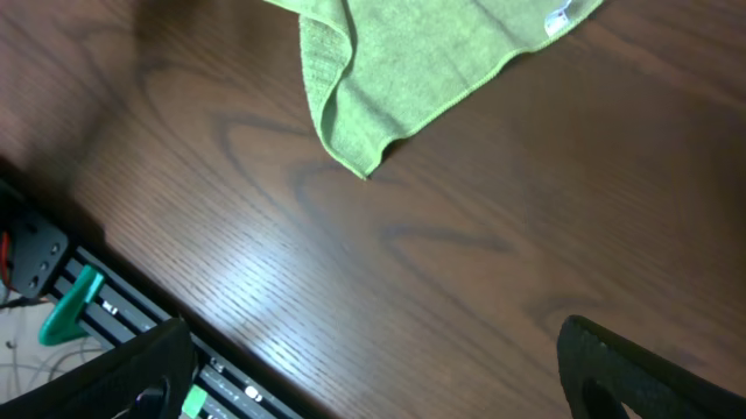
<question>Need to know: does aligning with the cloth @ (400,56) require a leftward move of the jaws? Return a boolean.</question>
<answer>False</answer>
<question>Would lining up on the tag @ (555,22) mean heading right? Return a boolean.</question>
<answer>True</answer>
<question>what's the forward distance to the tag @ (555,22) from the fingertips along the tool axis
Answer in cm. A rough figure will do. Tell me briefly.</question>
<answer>The tag @ (555,22): 29 centimetres.</answer>
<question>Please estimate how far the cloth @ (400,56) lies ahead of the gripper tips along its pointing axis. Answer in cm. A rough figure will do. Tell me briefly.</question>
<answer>30 centimetres in the pointing direction.</answer>
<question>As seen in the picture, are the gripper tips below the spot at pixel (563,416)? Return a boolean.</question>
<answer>False.</answer>
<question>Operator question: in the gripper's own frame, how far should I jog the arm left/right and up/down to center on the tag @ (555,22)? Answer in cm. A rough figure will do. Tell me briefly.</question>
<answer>You'd move 16 centimetres right and 8 centimetres up.</answer>
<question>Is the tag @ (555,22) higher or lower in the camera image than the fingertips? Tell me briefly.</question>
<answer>The tag @ (555,22) is higher in the camera image.</answer>
